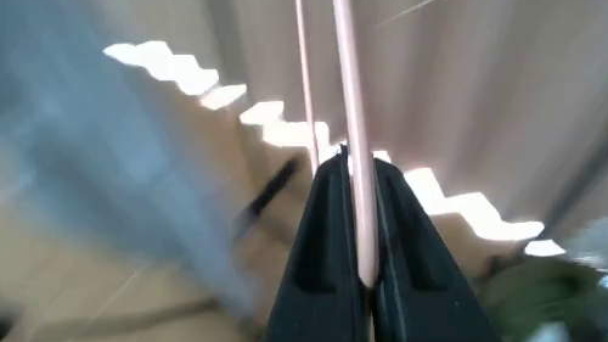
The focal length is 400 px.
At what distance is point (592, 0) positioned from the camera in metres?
0.688

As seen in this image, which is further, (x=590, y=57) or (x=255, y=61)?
(x=255, y=61)

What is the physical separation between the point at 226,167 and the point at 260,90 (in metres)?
0.280

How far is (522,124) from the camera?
3.149 feet

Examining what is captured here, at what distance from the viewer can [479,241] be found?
110.9 centimetres

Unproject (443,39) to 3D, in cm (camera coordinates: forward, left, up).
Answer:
(88.3, -31.5, 29.6)

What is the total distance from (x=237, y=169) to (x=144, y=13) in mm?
586

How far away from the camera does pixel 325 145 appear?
136.9 centimetres

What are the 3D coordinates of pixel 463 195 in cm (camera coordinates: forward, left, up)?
(119.2, -49.6, -7.5)

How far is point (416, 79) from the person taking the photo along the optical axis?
3.279ft

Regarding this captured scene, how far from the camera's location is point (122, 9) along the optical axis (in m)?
1.359

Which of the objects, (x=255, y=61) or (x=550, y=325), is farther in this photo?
(x=255, y=61)

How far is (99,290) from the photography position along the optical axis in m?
1.154

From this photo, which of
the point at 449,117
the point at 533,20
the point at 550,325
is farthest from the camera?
the point at 449,117

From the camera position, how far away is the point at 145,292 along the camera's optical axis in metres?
1.137

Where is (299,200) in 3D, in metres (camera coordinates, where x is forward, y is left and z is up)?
(1.251, 0.010, -0.092)

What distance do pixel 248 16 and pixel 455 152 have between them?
27.60 inches

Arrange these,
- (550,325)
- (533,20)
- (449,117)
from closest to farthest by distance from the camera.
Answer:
1. (550,325)
2. (533,20)
3. (449,117)

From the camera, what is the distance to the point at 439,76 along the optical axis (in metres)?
0.966

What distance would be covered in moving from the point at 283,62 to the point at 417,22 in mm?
444

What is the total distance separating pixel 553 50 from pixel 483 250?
563mm

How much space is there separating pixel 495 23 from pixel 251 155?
0.835 m
